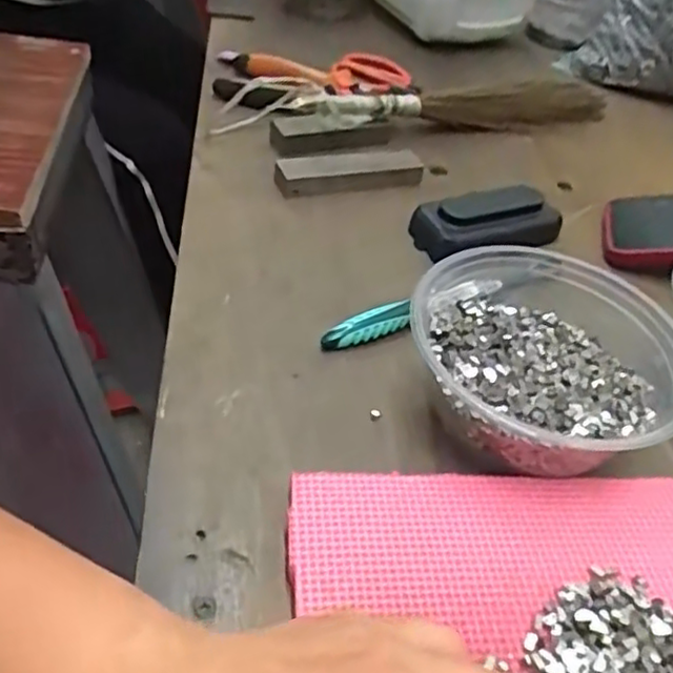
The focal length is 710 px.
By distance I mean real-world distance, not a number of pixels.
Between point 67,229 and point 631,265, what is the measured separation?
580 millimetres

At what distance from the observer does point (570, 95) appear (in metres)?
0.64

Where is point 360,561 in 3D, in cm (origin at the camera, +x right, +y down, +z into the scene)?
(1.0, 9.1, 28.6)

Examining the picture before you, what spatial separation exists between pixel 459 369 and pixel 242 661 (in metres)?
0.18

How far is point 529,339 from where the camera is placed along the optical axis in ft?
1.17

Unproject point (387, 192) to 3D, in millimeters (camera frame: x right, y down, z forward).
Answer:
(37, -105, 514)

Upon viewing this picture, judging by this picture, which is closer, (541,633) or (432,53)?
(541,633)

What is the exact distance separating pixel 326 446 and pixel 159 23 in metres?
0.82

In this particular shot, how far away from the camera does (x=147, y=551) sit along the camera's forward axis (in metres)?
0.29

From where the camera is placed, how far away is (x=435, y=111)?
0.58 metres

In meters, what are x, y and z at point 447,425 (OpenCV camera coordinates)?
(0.055, 0.044, 0.352)

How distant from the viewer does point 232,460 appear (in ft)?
1.08

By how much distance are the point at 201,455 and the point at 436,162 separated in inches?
13.10

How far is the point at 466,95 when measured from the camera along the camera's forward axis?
0.60 m

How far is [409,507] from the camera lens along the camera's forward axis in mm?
305

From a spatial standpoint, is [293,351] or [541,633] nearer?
[541,633]

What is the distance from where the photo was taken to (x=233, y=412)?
0.35 meters

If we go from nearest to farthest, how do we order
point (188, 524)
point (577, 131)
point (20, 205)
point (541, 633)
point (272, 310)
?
point (541, 633) → point (188, 524) → point (272, 310) → point (20, 205) → point (577, 131)

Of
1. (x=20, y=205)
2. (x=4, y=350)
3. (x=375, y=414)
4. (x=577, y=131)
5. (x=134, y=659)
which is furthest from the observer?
(x=577, y=131)

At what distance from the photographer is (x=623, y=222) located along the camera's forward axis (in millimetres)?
524

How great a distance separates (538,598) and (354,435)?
0.374ft

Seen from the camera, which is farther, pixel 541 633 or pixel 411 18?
pixel 411 18

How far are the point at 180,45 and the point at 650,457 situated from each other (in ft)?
2.57
